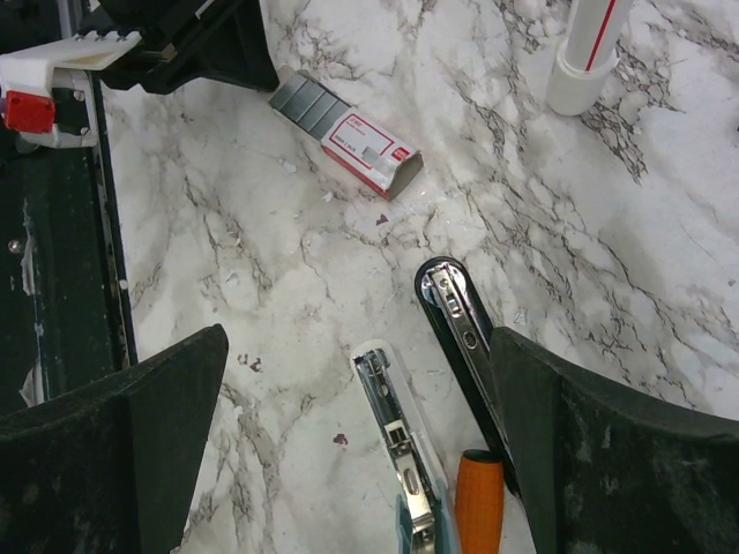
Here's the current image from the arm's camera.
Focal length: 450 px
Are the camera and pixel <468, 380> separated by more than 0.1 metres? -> yep
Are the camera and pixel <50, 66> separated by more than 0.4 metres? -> nope
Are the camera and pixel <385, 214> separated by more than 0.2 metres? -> yep
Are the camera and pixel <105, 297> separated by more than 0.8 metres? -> nope
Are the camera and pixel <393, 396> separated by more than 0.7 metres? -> nope
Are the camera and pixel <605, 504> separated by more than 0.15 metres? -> nope
